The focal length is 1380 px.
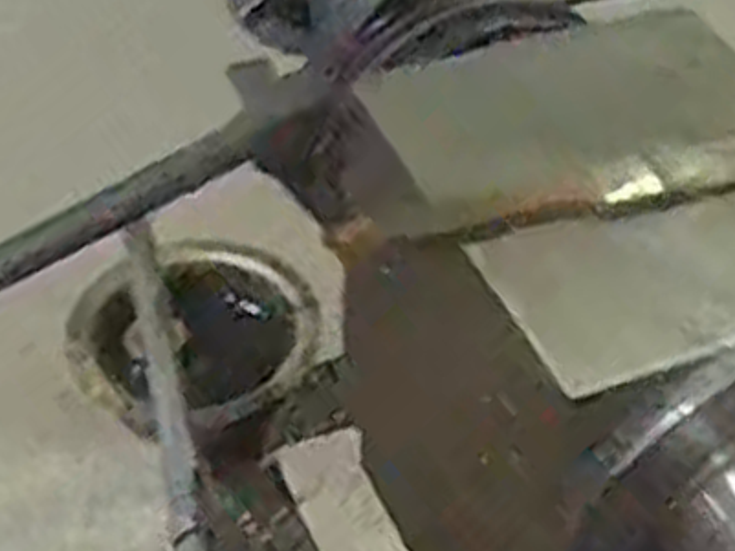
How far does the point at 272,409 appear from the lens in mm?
773

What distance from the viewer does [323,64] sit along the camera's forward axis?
2.116ft

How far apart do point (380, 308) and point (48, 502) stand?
1.110 m

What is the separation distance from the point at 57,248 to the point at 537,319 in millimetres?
233

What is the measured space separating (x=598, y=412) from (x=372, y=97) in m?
0.159

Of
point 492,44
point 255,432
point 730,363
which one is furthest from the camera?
point 255,432

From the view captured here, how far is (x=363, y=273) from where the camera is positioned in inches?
24.72

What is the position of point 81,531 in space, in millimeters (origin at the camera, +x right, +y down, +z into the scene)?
(-328, 294, 1625)

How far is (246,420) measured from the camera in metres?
0.769

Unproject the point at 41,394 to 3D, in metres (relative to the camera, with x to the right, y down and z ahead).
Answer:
(-0.387, 0.140, 1.669)

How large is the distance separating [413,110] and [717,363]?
0.505 feet

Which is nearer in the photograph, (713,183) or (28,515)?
(713,183)

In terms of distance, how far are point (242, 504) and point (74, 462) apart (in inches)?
36.62

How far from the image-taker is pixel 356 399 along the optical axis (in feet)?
2.110

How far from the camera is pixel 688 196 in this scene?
19.12 inches

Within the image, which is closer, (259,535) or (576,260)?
(576,260)

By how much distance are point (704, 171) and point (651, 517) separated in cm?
15.3

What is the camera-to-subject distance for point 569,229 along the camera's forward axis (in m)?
0.474

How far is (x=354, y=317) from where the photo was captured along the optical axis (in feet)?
2.102

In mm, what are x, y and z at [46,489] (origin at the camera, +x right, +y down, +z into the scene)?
(-373, 249, 1643)

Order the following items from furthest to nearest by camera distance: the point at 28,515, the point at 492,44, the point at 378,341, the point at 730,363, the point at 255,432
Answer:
the point at 28,515, the point at 255,432, the point at 378,341, the point at 492,44, the point at 730,363

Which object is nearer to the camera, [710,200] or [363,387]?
[710,200]

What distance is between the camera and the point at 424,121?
51.2 cm
